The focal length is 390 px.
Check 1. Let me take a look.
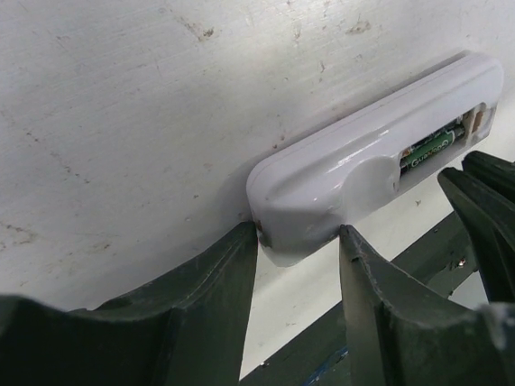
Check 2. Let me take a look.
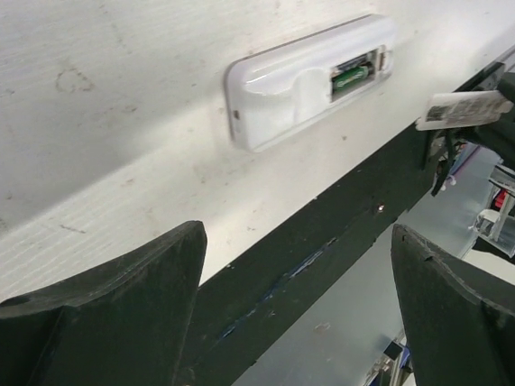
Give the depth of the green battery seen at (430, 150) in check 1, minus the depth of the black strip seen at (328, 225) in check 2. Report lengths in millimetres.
-174 mm.
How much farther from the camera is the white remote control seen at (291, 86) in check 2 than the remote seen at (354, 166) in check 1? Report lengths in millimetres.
62 mm.
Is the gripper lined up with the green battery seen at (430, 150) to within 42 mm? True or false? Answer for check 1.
False.
